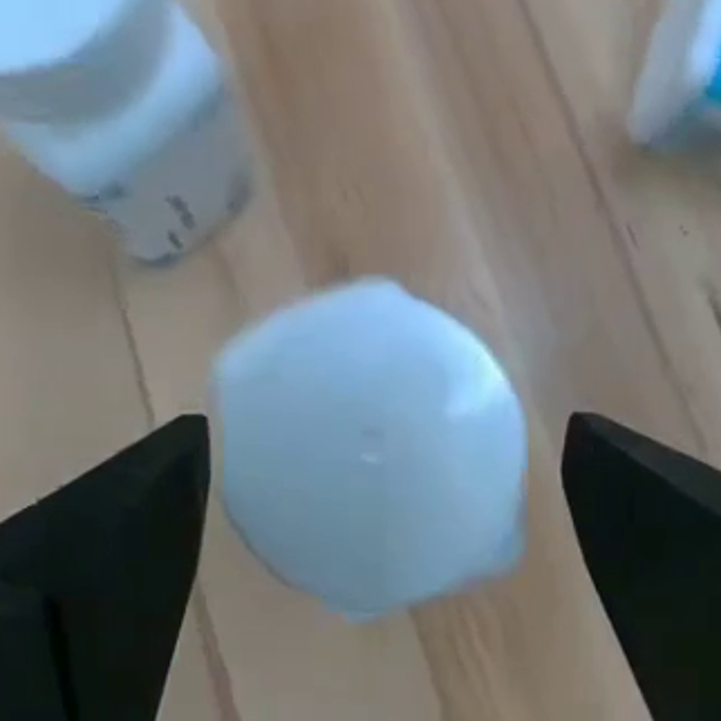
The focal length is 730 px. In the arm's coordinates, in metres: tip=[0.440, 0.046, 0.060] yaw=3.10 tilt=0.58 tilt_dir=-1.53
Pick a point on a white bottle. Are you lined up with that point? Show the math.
White bottle: at (36, 16)
Going straight down, the gripper lands at: (396, 450)
Gap right in the image ≈ -0.049 m
Gap up in the image ≈ 0.057 m
Image right, in the arm's axes = (cos(yaw), sin(yaw)) = (cos(3.10), sin(3.10)) = (-0.999, 0.042)
Image up, in the arm's axes = (-sin(yaw), cos(yaw)) = (-0.042, -0.999)
Move = gap right × image right + gap up × image up = -0.049 × (-0.999, 0.042) + 0.057 × (-0.042, -0.999) = (0.047, -0.059) m
New position = tip + move = (0.440, 0.046) + (0.047, -0.059) = (0.487, -0.013) m
Distance to move = √(0.047² + (-0.059)²) = 0.075 m
Lined up (within 0.02 m)? 0.075 ≥ 0.02, so no
